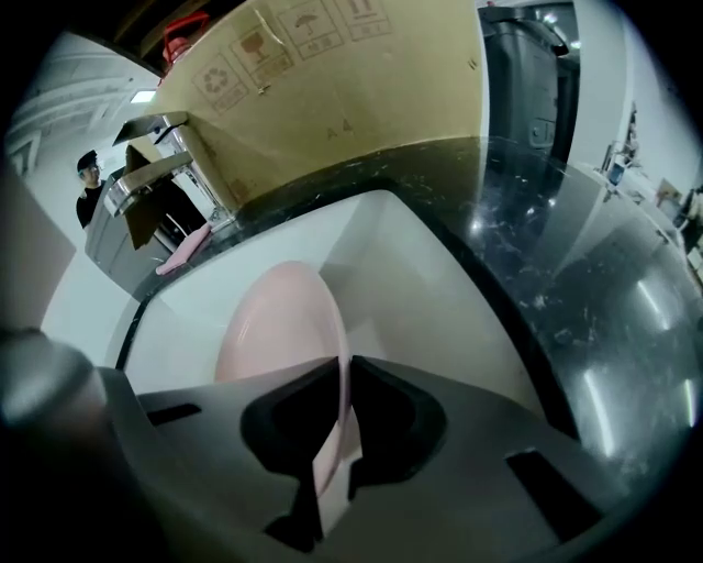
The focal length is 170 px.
Is the surface at (x=297, y=145) at a shallower depth than the surface at (x=477, y=240)? Answer yes or no.
No.
what is distance of the surface at (x=308, y=148) to the camera
In mm, please. No need to be exact.
190 mm.
Is the distance from the camera to the surface at (x=345, y=363) smaller than the distance from the camera to the surface at (x=208, y=202)? Answer yes or no.
Yes.
Depth reading at the surface at (x=215, y=210)? In mm, please. No need to be exact.
176 mm.
Find the distance between the surface at (x=280, y=201) and the camera. In mm, please. No need to be exact.
182 mm.
how far the surface at (x=345, y=363) from the surface at (x=477, y=240)
In mm, please. No need to be exact.
101 mm.
